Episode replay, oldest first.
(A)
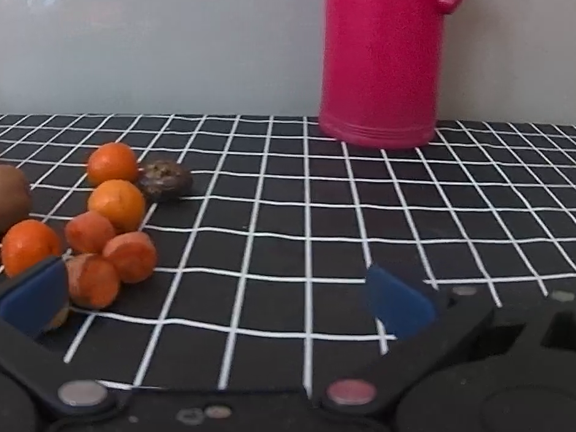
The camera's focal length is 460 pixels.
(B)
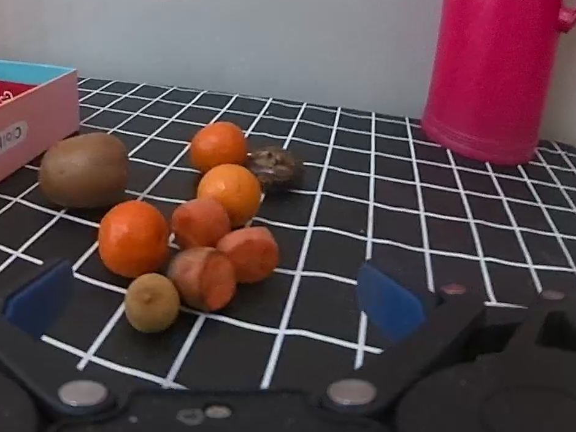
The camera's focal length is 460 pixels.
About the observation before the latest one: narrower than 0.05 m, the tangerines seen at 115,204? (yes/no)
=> Yes
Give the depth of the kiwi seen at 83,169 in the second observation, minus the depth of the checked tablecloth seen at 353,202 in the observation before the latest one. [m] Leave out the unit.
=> -0.073
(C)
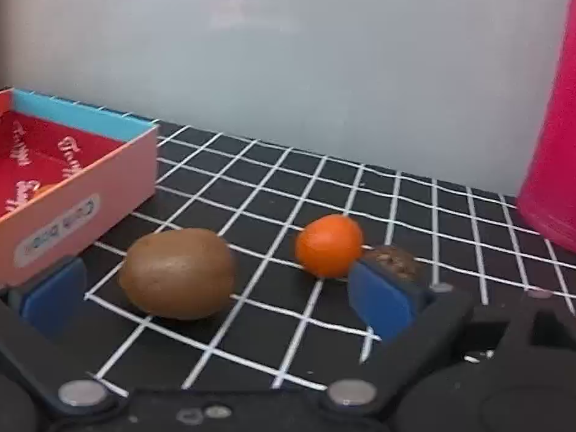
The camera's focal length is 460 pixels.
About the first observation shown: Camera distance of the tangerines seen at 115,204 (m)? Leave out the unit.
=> 0.296
